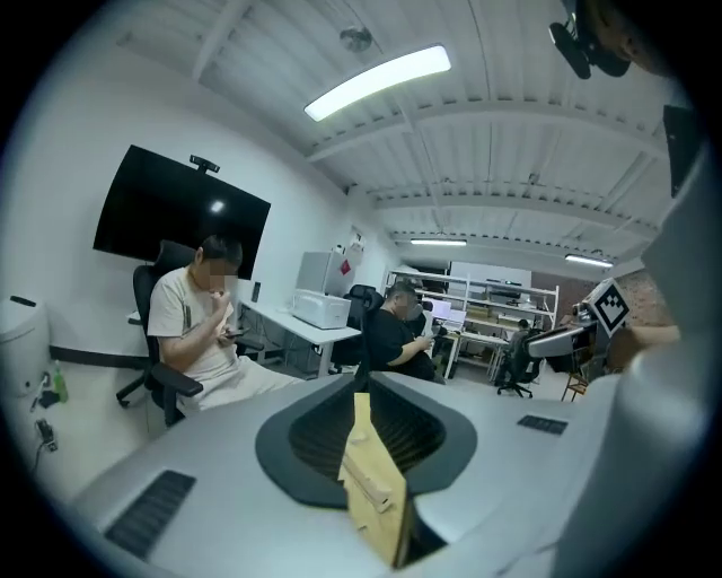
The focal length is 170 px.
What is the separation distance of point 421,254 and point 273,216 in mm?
5238

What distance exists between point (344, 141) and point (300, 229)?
5.219 feet

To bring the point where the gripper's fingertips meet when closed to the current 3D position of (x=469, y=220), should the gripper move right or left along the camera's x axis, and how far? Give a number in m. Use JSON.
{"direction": "right", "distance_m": 2.962}

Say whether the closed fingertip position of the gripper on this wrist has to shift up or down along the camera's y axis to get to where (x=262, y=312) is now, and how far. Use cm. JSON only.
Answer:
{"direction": "down", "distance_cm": 21.7}

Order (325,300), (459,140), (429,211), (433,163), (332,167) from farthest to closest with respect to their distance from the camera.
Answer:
(429,211) → (332,167) → (433,163) → (459,140) → (325,300)

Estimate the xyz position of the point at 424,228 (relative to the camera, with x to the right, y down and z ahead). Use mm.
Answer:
(2036, -1950, 5395)

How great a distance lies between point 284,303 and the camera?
2627 millimetres

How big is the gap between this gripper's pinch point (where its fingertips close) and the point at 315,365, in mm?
2941

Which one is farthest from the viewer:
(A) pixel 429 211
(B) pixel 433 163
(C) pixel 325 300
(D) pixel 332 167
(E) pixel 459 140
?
(A) pixel 429 211

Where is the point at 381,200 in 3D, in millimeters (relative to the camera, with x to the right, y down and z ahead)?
(464, -2259, 4176)

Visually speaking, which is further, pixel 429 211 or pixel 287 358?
pixel 429 211

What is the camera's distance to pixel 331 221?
3334mm

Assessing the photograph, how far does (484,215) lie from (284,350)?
5.453 metres

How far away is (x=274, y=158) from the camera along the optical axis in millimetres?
2085

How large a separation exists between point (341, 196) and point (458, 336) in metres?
4.064

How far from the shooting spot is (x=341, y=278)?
2660 millimetres

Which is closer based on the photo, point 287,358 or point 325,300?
point 325,300

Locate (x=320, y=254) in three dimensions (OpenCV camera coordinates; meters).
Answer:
(-0.671, -0.498, 2.583)

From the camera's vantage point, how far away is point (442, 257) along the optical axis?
5.789 metres

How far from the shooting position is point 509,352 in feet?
9.714

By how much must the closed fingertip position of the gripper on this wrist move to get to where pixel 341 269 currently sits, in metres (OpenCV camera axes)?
(-0.365, -0.325, 2.530)

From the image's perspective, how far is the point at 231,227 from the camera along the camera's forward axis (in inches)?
54.02

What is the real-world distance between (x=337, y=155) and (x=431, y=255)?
180.95 inches

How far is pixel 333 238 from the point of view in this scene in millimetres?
3452

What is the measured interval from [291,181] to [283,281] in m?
1.669

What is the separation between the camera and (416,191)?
11.568 ft

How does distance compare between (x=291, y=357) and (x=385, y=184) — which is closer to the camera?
(x=291, y=357)
